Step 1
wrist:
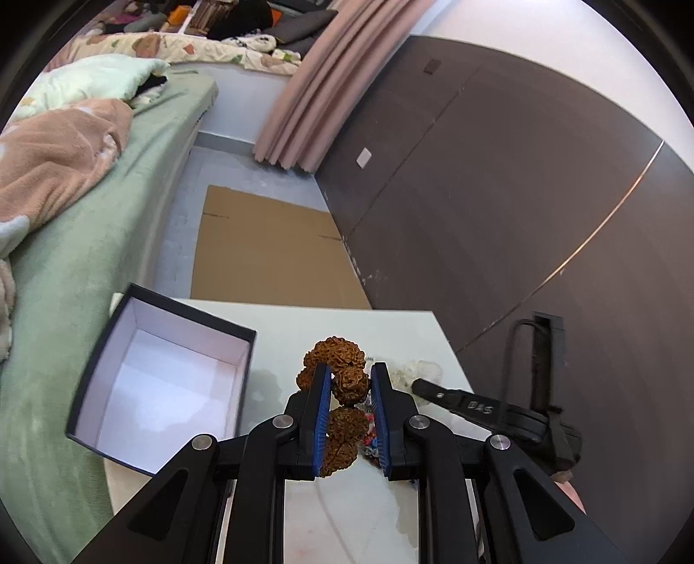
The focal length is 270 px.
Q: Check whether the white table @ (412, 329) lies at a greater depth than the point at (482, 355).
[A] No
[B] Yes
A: [A]
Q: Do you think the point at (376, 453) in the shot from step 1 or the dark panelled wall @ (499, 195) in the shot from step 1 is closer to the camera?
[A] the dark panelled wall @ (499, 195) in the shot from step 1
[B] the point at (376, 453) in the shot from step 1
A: [B]
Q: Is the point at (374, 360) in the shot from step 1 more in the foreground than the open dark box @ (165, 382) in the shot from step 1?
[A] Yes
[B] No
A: [B]
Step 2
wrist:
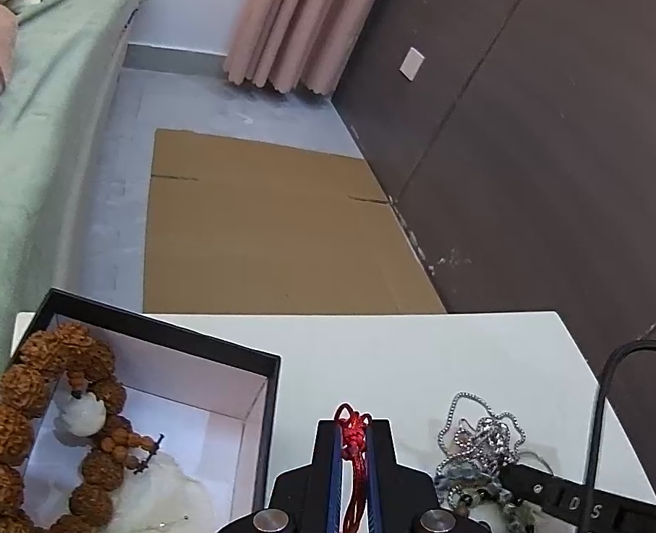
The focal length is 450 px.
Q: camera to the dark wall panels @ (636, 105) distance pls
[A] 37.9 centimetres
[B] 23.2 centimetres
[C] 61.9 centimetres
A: [C]
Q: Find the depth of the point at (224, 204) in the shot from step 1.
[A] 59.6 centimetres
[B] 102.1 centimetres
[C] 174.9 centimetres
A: [B]
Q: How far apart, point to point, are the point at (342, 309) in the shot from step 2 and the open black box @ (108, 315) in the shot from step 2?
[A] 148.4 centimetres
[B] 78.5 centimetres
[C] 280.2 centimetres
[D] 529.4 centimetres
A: [B]
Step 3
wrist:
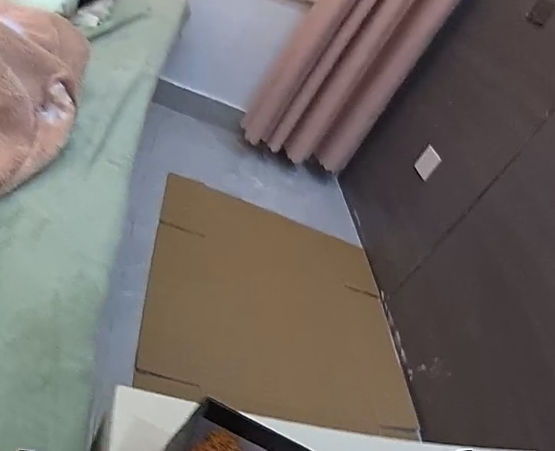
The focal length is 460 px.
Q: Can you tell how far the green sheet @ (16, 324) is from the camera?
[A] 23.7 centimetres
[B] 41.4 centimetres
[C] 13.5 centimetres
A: [A]
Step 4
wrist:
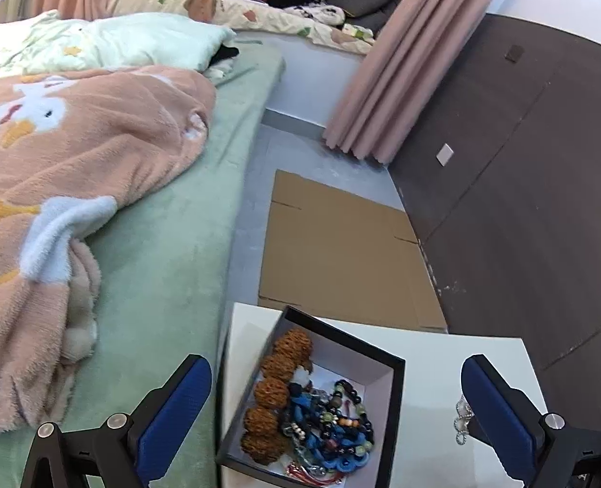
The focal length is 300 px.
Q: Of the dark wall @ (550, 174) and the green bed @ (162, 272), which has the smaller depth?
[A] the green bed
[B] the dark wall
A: [A]
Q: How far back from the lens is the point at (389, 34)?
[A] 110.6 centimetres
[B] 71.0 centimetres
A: [A]
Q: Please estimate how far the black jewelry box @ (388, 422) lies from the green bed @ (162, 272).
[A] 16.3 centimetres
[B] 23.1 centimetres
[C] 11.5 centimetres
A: [B]
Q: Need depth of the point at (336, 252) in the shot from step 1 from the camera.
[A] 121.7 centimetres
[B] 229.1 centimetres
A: [A]
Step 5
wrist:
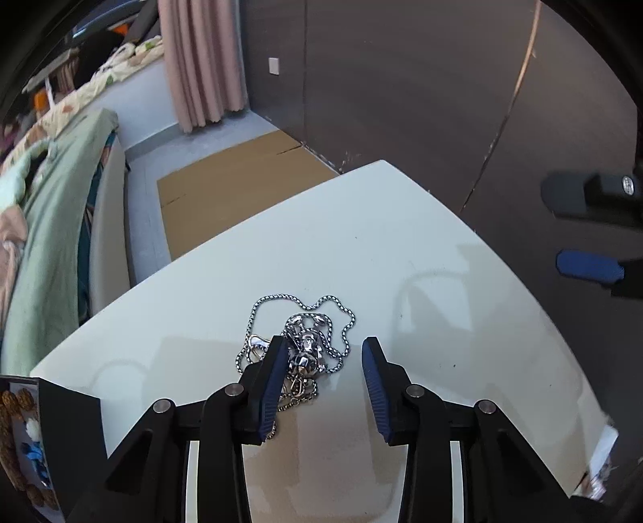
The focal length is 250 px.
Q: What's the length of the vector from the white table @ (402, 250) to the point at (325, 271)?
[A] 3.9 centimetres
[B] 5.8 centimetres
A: [B]
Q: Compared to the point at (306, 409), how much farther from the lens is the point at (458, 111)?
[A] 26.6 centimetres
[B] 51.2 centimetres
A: [A]
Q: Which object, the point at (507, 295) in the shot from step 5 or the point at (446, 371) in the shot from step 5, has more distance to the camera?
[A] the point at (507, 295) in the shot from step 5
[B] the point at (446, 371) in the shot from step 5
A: [A]
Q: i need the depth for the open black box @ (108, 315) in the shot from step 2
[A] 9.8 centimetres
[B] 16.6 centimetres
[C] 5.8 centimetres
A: [B]
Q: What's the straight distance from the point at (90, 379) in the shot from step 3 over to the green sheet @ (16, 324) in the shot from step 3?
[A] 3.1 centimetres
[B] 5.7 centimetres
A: [B]
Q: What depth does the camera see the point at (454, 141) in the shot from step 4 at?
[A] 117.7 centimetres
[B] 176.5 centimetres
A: [A]
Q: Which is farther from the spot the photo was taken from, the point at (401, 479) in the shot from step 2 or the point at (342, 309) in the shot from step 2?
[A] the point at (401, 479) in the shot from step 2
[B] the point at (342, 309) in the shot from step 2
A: [B]
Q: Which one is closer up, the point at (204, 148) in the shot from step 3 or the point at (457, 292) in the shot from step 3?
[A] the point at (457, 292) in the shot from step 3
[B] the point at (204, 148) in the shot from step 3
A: [A]
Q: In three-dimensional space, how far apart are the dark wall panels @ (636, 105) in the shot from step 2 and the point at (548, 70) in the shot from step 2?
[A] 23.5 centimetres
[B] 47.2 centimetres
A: [A]
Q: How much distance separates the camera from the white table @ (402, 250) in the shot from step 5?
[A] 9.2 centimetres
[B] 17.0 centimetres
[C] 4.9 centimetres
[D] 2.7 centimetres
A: [B]
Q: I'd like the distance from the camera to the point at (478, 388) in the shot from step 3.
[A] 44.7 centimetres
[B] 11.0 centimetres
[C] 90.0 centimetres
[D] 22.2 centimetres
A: [C]
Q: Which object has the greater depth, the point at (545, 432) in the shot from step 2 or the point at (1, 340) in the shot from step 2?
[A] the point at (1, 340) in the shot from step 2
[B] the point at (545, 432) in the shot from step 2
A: [B]
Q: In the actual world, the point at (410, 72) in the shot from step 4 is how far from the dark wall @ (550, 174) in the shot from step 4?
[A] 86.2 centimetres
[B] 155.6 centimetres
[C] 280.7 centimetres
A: [A]
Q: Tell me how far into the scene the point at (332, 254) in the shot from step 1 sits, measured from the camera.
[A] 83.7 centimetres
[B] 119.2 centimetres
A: [B]
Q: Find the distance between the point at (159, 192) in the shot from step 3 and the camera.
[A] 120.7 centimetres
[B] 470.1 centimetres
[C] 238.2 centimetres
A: [A]
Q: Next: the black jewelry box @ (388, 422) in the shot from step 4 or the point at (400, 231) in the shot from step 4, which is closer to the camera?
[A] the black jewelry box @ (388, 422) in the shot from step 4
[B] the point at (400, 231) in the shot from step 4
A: [A]
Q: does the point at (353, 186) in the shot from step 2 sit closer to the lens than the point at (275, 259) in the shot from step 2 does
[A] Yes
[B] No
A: [B]
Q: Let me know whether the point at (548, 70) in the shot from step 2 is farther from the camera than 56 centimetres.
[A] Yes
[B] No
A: [A]
